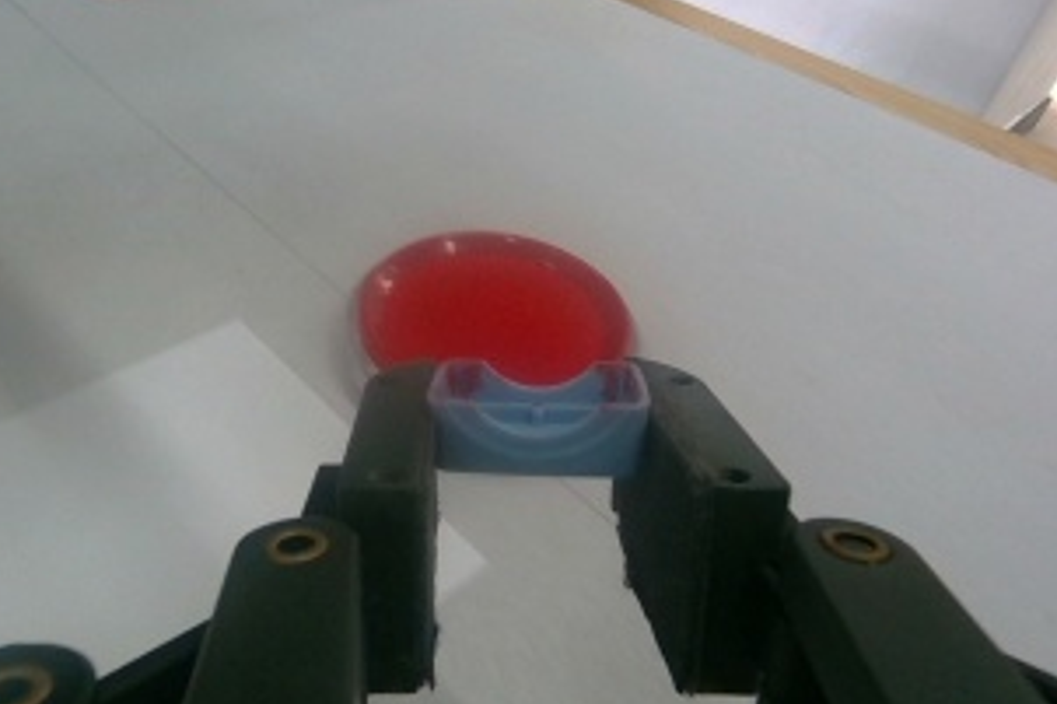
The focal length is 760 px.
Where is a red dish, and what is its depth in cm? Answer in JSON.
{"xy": [474, 295], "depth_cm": 21.7}
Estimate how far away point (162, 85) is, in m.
0.321
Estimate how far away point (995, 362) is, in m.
0.237
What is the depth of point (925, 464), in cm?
20.3
